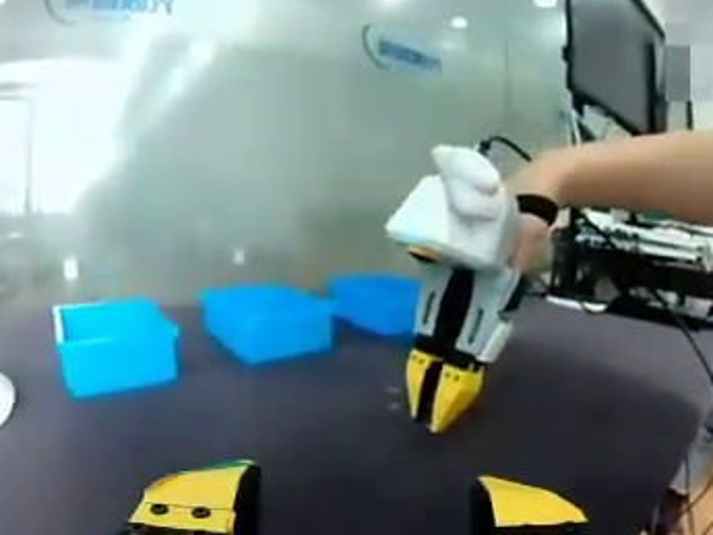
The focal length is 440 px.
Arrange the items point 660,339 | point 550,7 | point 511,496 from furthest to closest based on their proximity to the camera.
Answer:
point 550,7 > point 660,339 > point 511,496

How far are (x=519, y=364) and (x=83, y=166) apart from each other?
68.9 cm

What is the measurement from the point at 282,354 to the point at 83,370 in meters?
0.21

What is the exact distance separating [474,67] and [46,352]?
1.14 metres

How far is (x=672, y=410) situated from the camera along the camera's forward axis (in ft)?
1.05

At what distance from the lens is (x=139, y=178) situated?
0.65m

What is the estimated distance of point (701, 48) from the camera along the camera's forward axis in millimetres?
2268

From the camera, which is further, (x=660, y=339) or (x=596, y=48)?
(x=596, y=48)

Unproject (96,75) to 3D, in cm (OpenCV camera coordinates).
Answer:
(-42.2, -31.5, 57.0)

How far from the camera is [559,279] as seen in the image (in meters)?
0.86

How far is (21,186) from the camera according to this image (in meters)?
0.53

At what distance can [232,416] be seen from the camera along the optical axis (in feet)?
1.09

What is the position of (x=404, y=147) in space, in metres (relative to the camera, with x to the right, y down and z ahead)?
(0.106, -0.272, 0.967)

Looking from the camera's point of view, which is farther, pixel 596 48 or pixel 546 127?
pixel 546 127

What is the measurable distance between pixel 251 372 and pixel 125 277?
0.37 meters

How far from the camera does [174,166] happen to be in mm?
682

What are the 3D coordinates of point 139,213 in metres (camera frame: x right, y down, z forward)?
(-0.357, -0.091, 0.658)

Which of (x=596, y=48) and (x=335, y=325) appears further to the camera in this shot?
(x=596, y=48)

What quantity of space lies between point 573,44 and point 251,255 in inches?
29.21

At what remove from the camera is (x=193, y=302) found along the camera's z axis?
2.412ft

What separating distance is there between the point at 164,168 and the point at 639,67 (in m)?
1.18

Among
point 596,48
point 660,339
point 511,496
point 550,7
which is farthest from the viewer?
point 550,7

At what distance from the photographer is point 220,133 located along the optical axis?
72.0 centimetres
